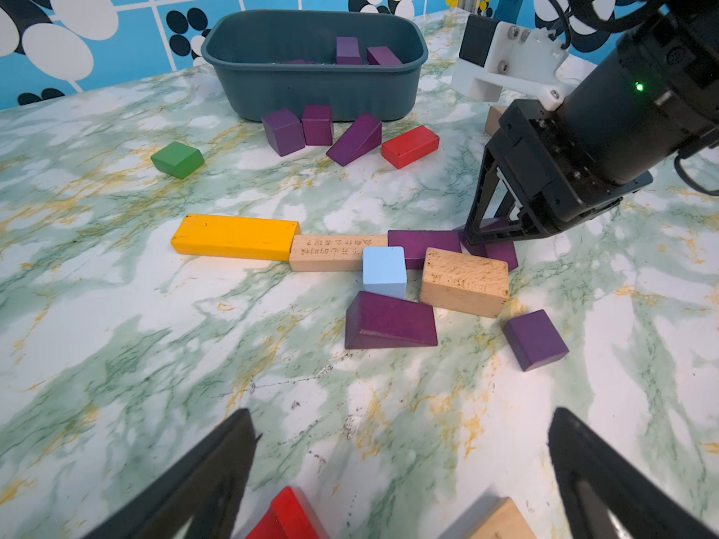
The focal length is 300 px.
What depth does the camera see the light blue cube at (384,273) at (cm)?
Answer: Around 20.7 cm.
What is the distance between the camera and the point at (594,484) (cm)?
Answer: Depth: 7.0 cm.
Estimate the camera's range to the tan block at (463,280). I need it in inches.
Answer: 8.0 in from the camera.
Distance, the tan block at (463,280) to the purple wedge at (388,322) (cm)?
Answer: It's about 5.8 cm.
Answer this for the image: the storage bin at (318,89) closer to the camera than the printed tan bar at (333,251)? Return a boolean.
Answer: false
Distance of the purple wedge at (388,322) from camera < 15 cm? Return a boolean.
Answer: false
